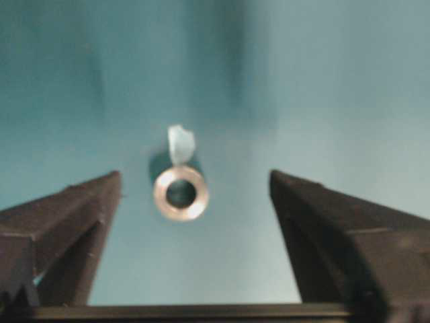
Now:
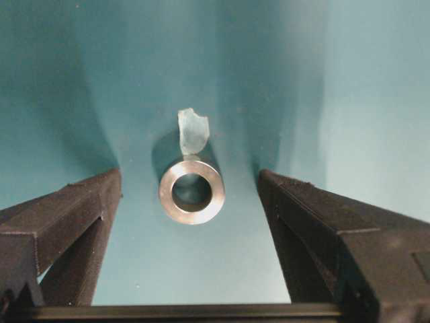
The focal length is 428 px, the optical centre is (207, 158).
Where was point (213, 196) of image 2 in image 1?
[198, 196]
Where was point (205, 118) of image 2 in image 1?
[191, 133]
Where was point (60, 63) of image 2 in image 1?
[73, 92]
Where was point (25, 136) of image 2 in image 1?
[45, 151]
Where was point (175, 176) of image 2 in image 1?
[167, 181]
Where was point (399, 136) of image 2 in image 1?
[348, 145]
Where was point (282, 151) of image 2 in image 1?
[253, 159]
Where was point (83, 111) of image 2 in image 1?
[92, 129]
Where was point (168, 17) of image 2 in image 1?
[159, 54]
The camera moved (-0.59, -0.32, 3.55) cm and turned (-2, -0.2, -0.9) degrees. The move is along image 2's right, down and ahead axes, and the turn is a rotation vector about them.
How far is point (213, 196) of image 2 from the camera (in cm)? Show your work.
In image 1: (198, 196)
Lens distortion: small
Without the rotation = (198, 196) rotated by (2, 0.2, 0.9) degrees = (199, 181)
Shift in y = 181 − 196 = -15 px
Pixels from centre = 181 − 158 = 23 px
Depth = (focal length × move down − pixels from centre × move ahead) ÷ shift = (428 × (-0.32) − 23 × 3.55) ÷ (-15) = (-136.96 − 81.65) ÷ (-15) = -218.61 ÷ (-15) = 14.6 cm
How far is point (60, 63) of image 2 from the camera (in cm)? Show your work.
In image 1: (73, 92)
Lens distortion: small
Without the rotation = (73, 92) rotated by (2, 0.2, 0.9) degrees = (75, 75)
Shift in x = 75 − 60 = 15 px
Pixels from centre = 75 − 207 = -132 px
Depth = (focal length × move right − pixels from centre × move ahead) ÷ shift = (428 × (-0.59) − (-132) × 3.55) ÷ 15 = (-252.52 − (-468.6)) ÷ 15 = 216.08 ÷ 15 = 14.4 cm
